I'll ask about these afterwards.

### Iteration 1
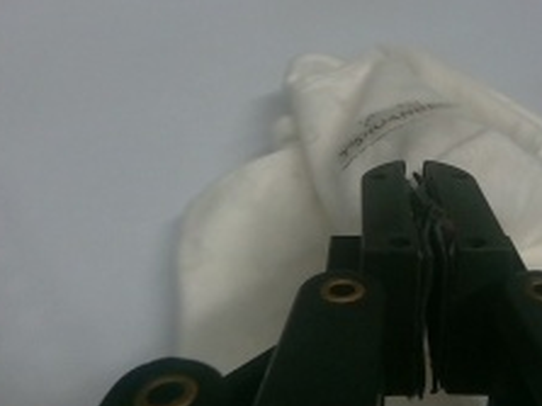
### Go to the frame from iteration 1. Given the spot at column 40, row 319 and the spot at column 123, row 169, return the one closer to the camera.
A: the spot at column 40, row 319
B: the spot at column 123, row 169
A


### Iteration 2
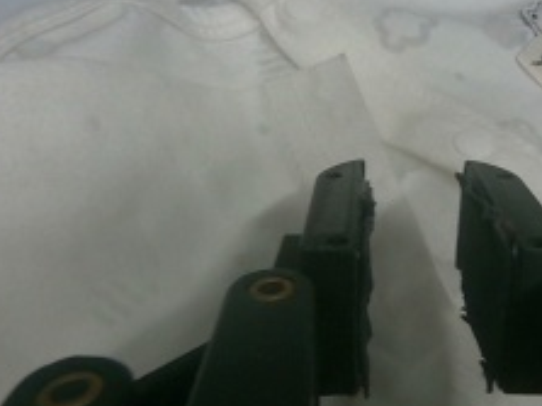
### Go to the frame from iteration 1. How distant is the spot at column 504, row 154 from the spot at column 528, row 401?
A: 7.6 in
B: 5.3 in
B


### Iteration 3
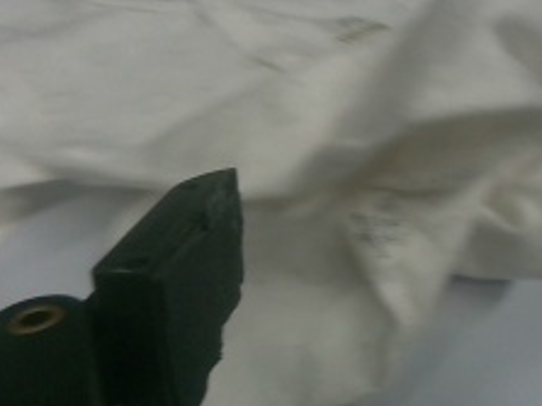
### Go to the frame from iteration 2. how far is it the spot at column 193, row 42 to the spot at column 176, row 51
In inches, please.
0.4 in


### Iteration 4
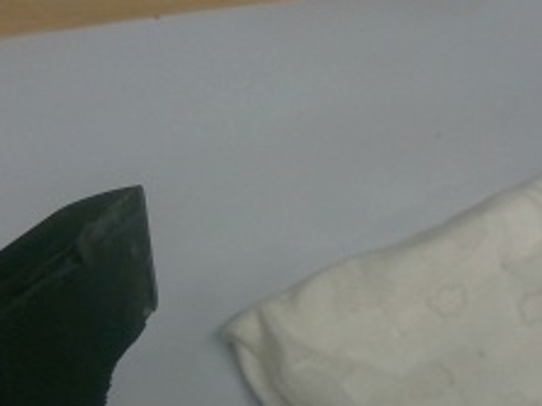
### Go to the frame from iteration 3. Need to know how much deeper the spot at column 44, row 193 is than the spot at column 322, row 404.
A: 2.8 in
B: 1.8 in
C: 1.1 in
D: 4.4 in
B

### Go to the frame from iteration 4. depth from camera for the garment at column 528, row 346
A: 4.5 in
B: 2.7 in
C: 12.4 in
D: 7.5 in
D

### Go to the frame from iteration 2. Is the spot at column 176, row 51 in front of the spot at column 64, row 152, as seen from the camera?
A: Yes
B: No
B

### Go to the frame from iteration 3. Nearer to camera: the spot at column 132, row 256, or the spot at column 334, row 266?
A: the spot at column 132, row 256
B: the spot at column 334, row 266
A

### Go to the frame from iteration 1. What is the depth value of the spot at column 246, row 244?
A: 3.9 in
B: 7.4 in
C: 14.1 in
B

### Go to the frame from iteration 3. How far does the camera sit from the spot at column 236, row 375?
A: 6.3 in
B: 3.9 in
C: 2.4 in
A

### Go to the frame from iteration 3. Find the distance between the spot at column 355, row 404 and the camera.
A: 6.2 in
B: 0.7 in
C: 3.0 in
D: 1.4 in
A

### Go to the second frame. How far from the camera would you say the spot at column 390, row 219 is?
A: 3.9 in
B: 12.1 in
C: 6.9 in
A

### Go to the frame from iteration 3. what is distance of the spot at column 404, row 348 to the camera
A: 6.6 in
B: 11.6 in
A

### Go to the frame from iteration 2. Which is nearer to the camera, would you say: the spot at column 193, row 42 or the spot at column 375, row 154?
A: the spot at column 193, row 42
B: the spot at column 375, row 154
B

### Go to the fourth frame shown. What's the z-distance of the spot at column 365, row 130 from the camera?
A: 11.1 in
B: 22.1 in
A

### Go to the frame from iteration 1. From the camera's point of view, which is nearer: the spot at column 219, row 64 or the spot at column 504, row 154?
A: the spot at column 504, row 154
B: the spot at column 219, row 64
A

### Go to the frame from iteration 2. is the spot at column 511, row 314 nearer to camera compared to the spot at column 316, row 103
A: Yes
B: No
A

